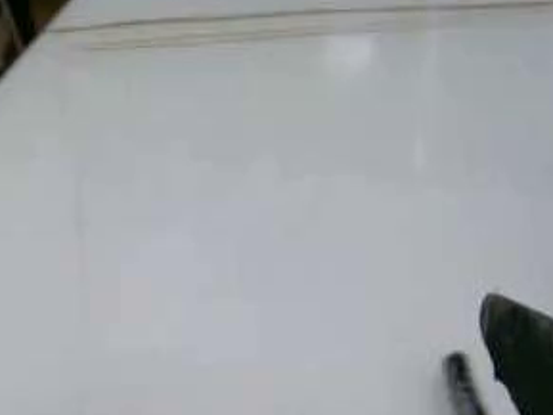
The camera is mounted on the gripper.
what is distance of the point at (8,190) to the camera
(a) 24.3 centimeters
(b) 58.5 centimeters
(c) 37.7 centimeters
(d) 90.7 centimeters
c
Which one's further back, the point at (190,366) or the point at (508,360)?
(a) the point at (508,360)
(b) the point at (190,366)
b
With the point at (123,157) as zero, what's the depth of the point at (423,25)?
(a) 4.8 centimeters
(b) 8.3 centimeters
b
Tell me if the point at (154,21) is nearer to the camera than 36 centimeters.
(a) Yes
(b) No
b
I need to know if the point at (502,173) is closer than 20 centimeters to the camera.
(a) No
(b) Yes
a
